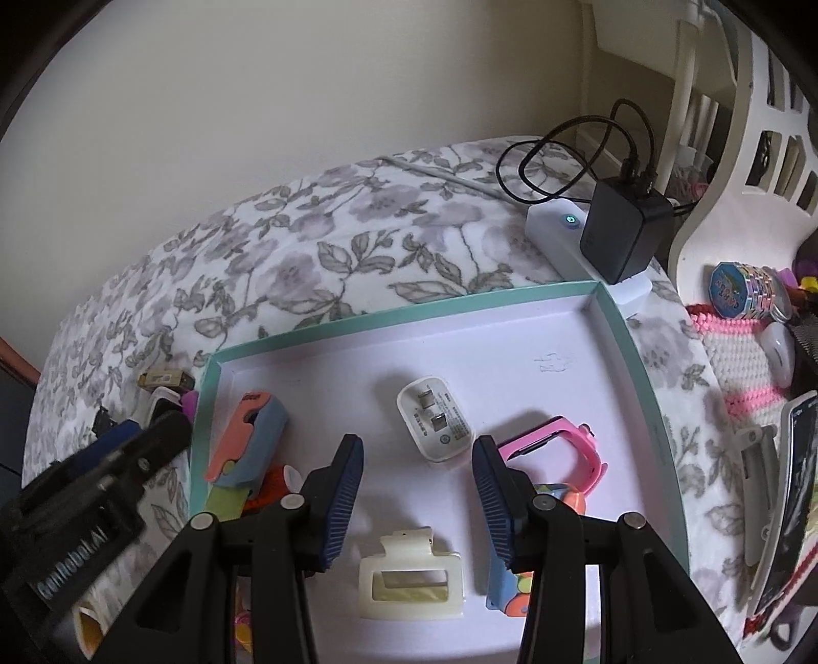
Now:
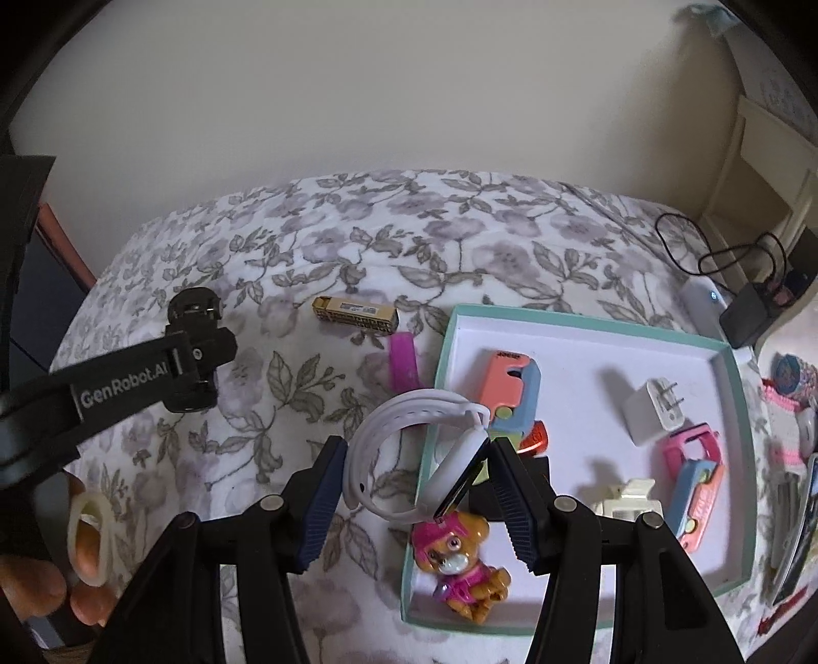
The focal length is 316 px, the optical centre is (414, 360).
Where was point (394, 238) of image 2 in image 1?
[201, 290]
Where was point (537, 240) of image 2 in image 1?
[325, 239]
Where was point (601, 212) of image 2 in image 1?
[421, 172]
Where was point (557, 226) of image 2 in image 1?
[356, 210]
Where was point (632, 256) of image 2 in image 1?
[451, 210]
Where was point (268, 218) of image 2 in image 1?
[129, 298]
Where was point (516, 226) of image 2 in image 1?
[309, 230]
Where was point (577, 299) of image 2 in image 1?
[361, 294]
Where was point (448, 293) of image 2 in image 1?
[230, 337]
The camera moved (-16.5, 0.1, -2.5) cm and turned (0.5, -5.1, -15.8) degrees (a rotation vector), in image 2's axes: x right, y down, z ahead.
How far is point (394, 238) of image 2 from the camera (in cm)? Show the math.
Match in image 1: (201, 290)
Lens distortion: too large to triangulate
Depth by eye ≈ 34.2 cm
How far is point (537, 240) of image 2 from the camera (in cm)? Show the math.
Match in image 1: (325, 239)
Lens distortion: too large to triangulate
Depth by eye ≈ 32.2 cm
